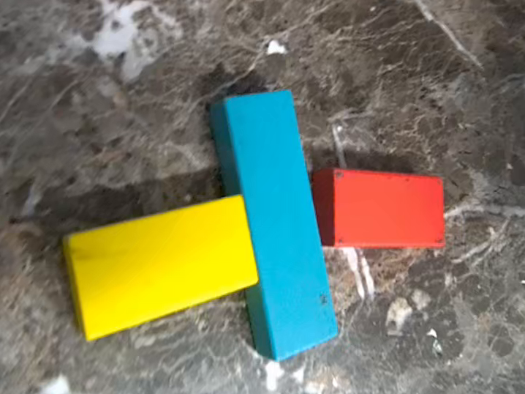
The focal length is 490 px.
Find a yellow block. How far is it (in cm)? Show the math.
Location: (161, 264)
Opposite edges: (71, 289), (252, 247)
Apparent size = √((252 − 71)² + (289 − 247)²) = 186 px
Actual size ≈ 6.1 cm
Depth = focal length × actual size / apparent size = 490 × 6.1 / 186 = 16.1 cm
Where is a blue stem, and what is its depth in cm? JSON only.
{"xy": [274, 223], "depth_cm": 17.9}
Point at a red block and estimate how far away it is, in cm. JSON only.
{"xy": [379, 209], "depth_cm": 20.2}
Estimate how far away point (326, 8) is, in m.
0.219
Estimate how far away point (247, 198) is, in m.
0.175
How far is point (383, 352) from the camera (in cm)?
21.4
